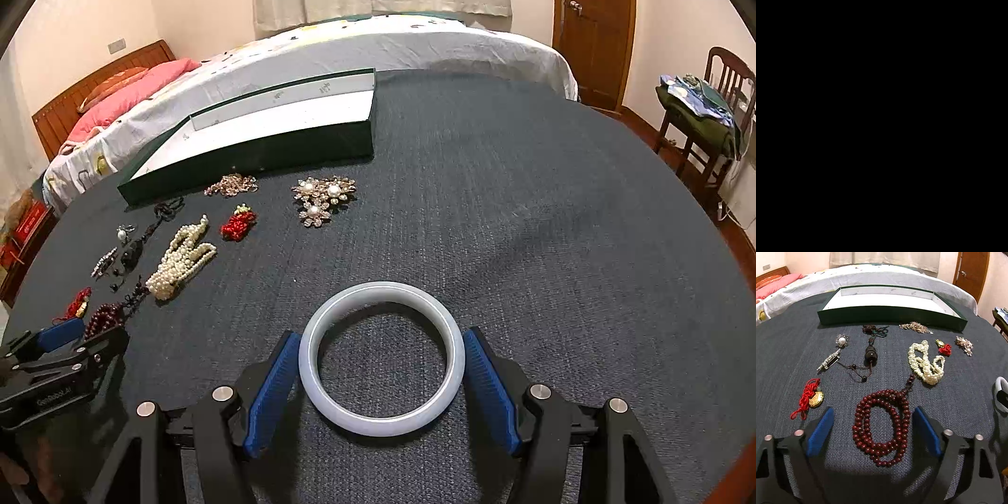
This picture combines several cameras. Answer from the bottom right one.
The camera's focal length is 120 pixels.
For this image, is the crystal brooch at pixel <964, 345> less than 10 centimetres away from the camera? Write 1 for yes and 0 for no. 0
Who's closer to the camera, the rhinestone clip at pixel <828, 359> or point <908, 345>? the rhinestone clip at pixel <828, 359>
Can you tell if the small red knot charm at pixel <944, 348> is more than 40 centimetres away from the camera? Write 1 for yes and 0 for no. 0
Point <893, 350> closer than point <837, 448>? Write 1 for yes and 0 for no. 0
